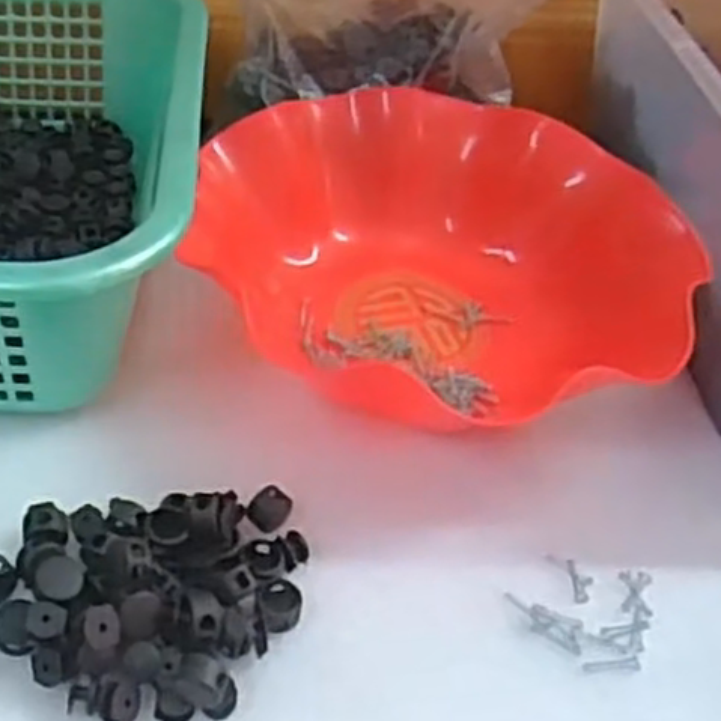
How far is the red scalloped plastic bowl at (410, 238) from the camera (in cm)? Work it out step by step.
Opposite edges: (192, 211), (693, 324)
Physical span ≈ 24.8 cm
Span in pixels = √((693 - 192)² + (324 - 211)²) = 514 px
Focal length ≈ 1040 px
Distance = focal length × physical span / span in pixels = 1040 × 24.8 / 514 = 50.2 cm
